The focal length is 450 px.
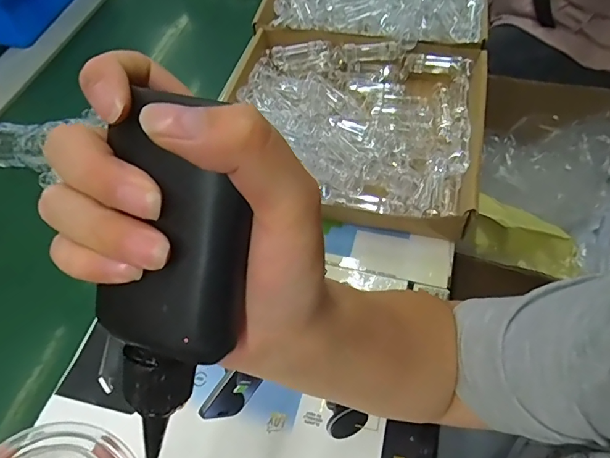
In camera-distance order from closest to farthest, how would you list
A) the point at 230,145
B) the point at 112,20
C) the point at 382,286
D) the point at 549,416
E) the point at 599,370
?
the point at 230,145
the point at 599,370
the point at 549,416
the point at 382,286
the point at 112,20

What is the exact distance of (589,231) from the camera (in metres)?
0.711

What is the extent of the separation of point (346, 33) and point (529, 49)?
43.8cm

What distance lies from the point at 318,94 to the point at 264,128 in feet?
1.478

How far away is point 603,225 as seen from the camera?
2.267 ft

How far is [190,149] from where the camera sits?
0.125 meters

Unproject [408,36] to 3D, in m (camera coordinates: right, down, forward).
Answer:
(0.133, -0.247, 0.568)

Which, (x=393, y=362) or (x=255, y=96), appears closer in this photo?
(x=393, y=362)

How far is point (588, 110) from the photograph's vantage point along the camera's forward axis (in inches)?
28.22

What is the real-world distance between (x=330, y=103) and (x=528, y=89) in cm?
38.5

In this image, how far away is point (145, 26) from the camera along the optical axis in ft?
3.111

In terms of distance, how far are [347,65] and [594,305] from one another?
466 mm

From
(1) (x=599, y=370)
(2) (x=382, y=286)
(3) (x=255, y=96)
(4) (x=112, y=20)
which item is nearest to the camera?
(1) (x=599, y=370)

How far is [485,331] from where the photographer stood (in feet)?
0.969

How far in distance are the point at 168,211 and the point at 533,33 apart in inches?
34.78

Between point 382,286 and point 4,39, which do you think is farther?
point 4,39

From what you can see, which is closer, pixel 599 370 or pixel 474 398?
pixel 599 370

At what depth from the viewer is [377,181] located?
47.4 centimetres

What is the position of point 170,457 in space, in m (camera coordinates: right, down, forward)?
(-0.111, 0.189, 0.379)

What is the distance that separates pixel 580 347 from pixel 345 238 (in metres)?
0.274

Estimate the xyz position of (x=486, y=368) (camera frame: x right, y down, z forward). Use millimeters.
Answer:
(119, 91, 287)

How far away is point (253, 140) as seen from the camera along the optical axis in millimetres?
125

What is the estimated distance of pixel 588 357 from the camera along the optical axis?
0.235 metres
